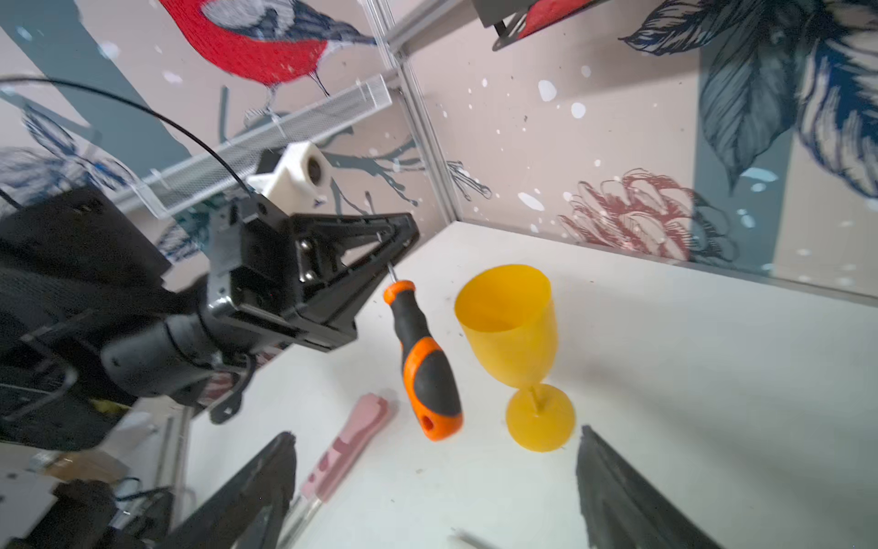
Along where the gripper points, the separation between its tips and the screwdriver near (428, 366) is 5.3 cm.
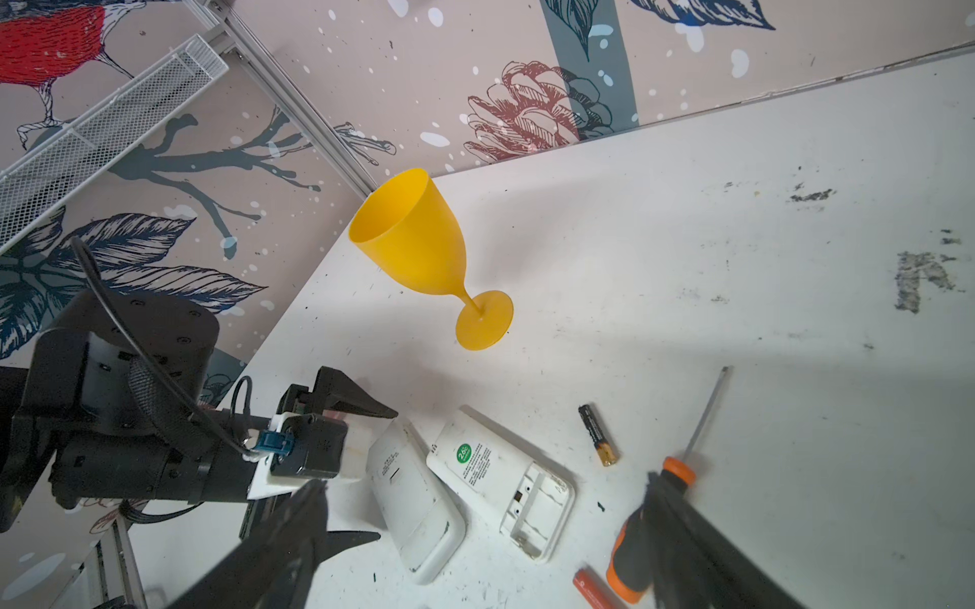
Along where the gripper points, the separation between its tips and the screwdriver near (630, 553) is 5.1 cm.
